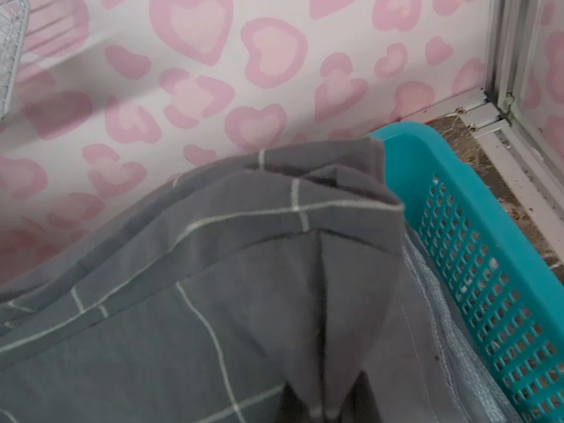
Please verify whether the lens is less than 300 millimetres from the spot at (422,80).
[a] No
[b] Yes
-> [a] No
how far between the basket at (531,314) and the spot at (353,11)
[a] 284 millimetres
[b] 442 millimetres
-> [a] 284 millimetres
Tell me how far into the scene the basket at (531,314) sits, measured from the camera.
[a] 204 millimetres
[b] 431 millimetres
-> [a] 204 millimetres
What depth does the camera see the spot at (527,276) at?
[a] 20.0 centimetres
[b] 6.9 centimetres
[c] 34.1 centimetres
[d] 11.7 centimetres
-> [a] 20.0 centimetres
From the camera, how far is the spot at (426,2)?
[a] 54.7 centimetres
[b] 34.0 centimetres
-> [b] 34.0 centimetres
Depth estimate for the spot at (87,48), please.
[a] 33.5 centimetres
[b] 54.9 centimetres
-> [a] 33.5 centimetres
